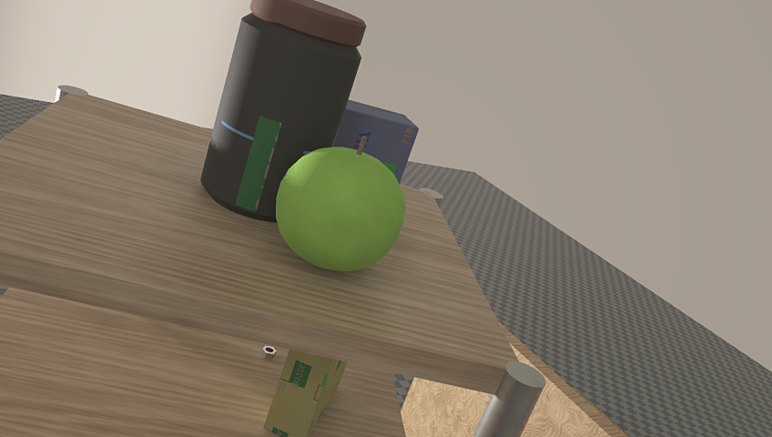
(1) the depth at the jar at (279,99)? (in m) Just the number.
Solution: 0.38
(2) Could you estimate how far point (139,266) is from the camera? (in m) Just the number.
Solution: 0.32
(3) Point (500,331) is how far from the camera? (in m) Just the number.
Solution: 0.38
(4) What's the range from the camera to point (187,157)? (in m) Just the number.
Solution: 0.47
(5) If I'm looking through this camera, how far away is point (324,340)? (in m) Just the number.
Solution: 0.32
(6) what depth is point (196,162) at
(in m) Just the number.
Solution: 0.47
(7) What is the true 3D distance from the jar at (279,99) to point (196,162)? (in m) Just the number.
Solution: 0.11
